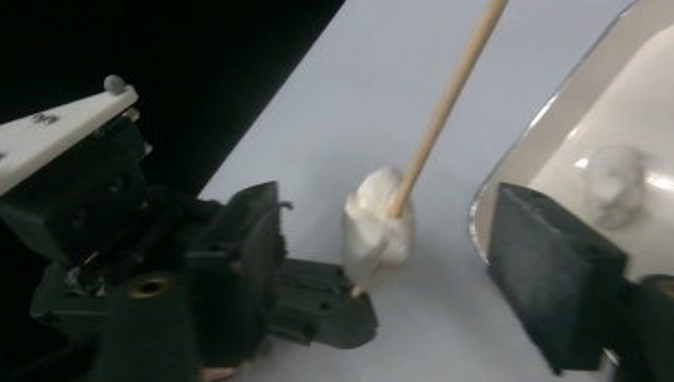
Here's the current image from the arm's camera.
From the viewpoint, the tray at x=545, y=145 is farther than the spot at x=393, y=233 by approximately 89 millimeters.
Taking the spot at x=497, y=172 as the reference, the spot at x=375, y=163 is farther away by 95 millimeters.
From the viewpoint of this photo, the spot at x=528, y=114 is 206 millimeters away.
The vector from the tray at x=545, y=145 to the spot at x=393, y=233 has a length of 126 millimeters.
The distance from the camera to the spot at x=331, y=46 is 416 millimeters.
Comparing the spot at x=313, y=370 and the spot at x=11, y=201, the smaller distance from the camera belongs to the spot at x=11, y=201.
